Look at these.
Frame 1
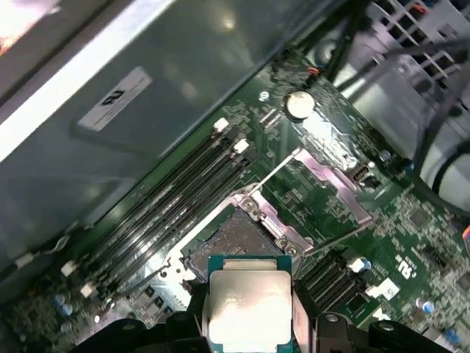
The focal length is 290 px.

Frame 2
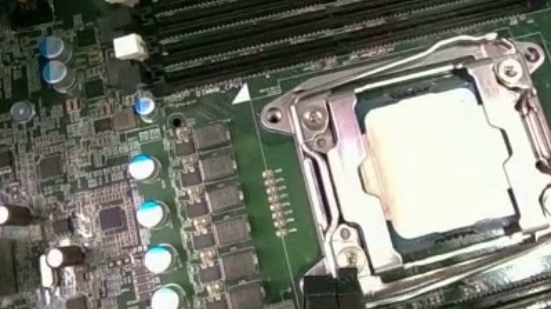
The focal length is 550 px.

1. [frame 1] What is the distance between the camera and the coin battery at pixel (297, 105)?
around 0.213 meters
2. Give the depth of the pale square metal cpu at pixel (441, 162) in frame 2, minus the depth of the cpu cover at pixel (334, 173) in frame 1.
-0.040 meters
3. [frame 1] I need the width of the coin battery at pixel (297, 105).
around 0.022 meters
